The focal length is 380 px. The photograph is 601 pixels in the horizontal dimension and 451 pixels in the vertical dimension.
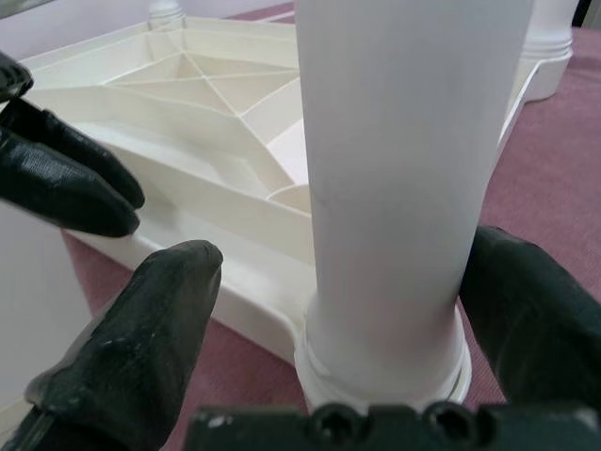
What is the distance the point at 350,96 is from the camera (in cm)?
6.2

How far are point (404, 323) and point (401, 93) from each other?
0.05 metres

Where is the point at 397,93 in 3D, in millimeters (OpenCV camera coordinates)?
(15, -21, 60)

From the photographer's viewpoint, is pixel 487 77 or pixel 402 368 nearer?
pixel 487 77

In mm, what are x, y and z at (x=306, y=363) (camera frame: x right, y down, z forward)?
(2, 37, 104)

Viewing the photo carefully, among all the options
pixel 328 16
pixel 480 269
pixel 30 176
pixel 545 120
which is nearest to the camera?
pixel 328 16

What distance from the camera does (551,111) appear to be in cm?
30.8

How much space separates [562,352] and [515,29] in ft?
0.17

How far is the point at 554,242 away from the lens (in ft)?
0.61

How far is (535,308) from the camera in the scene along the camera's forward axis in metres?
0.07

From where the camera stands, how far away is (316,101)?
0.218ft

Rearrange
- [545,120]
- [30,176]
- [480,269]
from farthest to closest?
[545,120]
[30,176]
[480,269]

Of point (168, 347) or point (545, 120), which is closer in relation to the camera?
point (168, 347)

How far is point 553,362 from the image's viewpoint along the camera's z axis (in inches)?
2.47

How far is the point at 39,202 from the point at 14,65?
2.51 inches

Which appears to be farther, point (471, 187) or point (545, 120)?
point (545, 120)

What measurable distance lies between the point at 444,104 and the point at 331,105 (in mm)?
18

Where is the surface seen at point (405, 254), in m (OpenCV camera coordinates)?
(0.020, 0.006, 0.074)

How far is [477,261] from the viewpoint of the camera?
0.08 metres

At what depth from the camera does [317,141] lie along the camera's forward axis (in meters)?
0.07

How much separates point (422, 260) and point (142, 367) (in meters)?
0.05

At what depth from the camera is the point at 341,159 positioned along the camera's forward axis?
0.225 ft
